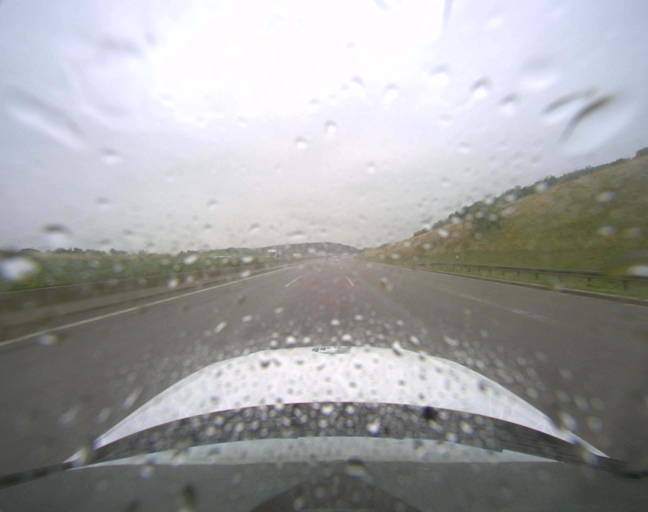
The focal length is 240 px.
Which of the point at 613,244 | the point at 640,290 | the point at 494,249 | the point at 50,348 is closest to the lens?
the point at 50,348

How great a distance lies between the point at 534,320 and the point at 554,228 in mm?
18606

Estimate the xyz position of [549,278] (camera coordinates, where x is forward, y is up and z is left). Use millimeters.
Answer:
(12937, -1268, -11781)

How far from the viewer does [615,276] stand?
9.48 meters

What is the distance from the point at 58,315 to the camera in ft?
21.0

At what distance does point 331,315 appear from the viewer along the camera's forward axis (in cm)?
624

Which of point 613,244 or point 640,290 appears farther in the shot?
point 613,244

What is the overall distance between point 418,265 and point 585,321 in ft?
87.3

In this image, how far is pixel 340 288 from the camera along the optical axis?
1137cm

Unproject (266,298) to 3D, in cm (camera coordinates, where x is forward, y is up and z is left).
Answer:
(879, -157, 226)

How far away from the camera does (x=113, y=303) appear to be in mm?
8041

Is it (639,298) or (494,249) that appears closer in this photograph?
(639,298)

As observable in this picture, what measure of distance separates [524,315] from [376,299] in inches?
159

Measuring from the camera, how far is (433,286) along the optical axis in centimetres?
1173

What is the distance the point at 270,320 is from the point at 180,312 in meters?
3.01

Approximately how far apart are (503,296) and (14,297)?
46.0 ft

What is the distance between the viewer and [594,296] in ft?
28.8

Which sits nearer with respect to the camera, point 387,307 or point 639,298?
point 387,307

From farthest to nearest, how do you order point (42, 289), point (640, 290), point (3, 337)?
point (640, 290) > point (42, 289) > point (3, 337)

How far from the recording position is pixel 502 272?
16.3 meters

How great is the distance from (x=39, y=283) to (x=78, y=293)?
83 cm

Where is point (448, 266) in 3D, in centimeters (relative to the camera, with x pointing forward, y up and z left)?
(2393, -120, -1182)

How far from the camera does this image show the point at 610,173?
21278mm
